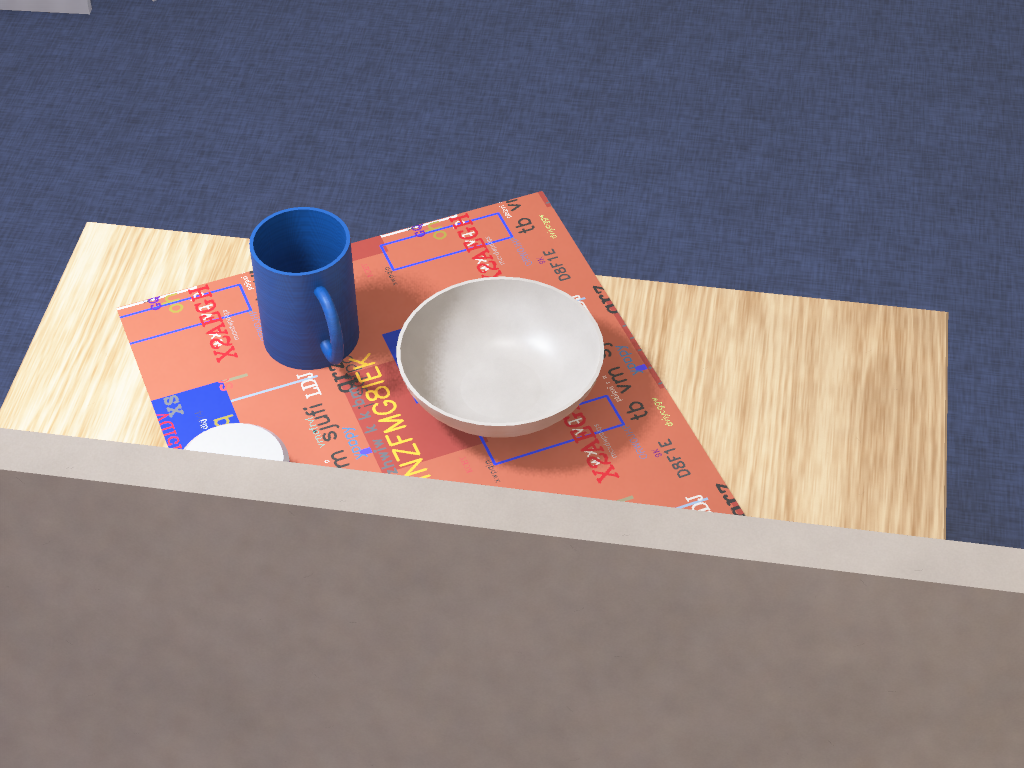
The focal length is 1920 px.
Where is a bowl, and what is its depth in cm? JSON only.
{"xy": [500, 355], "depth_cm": 156.8}
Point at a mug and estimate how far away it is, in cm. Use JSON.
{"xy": [310, 301], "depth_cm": 150.9}
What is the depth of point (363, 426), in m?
1.522
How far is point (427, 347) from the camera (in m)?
1.550
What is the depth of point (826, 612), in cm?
70.3
